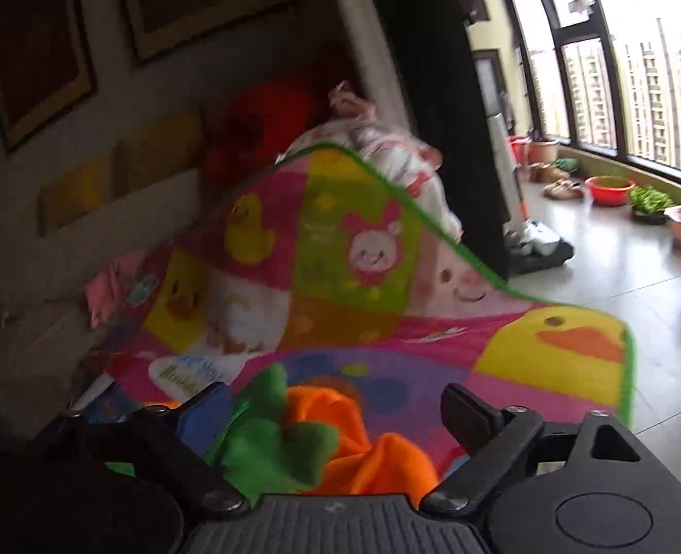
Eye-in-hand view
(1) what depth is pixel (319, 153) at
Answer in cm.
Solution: 52.6 cm
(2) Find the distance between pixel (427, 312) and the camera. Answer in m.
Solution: 0.486 m
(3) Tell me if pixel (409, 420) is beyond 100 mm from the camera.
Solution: Yes
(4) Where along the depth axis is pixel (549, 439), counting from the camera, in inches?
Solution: 2.9 in
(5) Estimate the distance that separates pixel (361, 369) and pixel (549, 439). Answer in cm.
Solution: 26.3 cm
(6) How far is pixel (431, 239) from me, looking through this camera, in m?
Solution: 0.478 m
